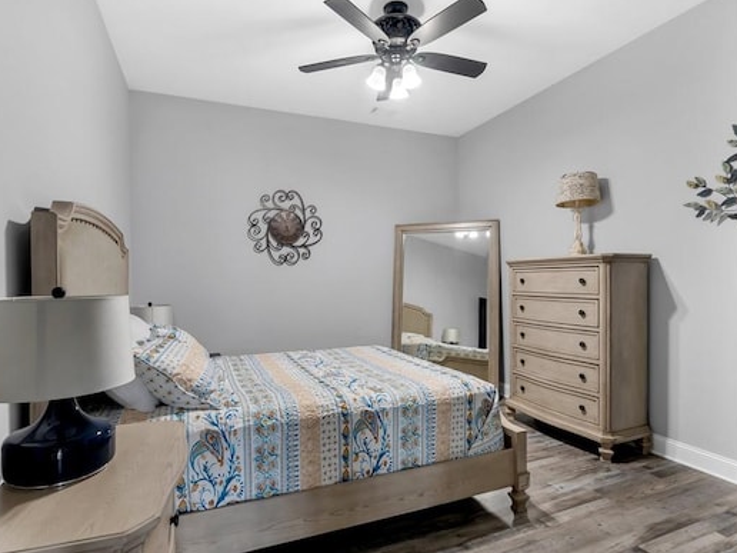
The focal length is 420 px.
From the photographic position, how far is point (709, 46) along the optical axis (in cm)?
243

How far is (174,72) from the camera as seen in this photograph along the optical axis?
3.20 meters

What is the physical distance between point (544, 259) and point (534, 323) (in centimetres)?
50

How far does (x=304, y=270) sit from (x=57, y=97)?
8.11 ft

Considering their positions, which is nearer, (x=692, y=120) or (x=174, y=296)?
(x=692, y=120)

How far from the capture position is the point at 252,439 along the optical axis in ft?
5.41

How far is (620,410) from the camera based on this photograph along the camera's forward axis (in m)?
2.65

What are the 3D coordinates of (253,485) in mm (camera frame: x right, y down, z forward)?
(-453, 824, 1645)

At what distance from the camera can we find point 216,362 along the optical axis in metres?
2.74

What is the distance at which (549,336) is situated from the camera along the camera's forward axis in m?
3.03

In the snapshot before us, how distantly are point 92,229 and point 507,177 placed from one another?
11.2 ft

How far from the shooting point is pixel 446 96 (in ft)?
12.1

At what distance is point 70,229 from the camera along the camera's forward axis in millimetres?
1618

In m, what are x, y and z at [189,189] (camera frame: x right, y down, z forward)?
(-1.53, -0.74, 3.63)

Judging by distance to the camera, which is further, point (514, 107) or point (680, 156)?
point (514, 107)

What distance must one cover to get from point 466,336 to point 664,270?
5.87ft

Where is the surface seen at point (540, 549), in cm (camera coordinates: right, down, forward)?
(74, 118, 179)

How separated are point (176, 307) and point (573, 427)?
10.4 feet

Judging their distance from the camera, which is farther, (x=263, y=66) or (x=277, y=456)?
(x=263, y=66)

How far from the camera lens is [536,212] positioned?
3.69 m

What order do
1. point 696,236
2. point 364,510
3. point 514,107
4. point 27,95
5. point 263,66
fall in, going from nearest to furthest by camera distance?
point 27,95
point 364,510
point 696,236
point 263,66
point 514,107

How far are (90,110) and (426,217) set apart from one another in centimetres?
316

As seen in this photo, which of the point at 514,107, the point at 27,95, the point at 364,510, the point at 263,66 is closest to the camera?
the point at 27,95
